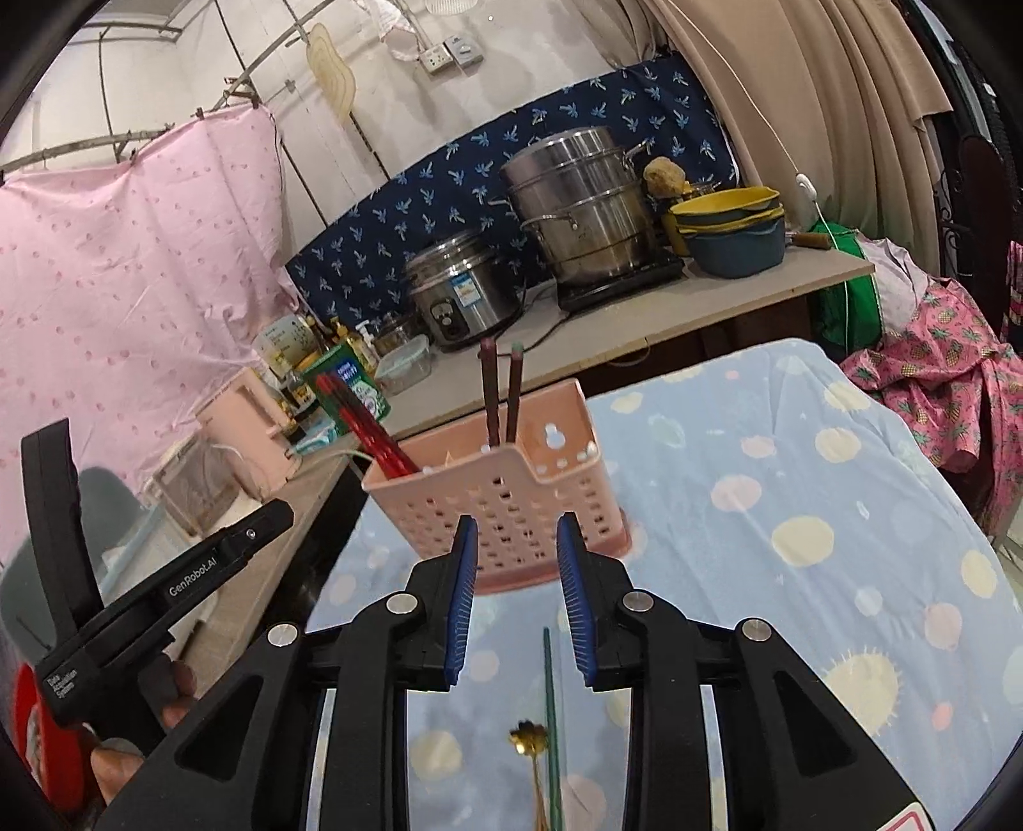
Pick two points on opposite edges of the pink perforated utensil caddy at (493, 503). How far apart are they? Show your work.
Actual size ≈ 15.8 cm
Opposite edges: (464, 417), (522, 586)
Size in pixels = √((522 - 464)² + (586 - 417)²) = 179 px
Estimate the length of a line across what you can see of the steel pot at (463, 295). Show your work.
Actual size ≈ 23.8 cm
Opposite edges: (419, 311), (506, 266)
Size in pixels = √((506 - 419)² + (311 - 266)²) = 98 px
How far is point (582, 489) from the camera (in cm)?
28.9
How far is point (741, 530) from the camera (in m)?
0.28
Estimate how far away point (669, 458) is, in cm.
39.0
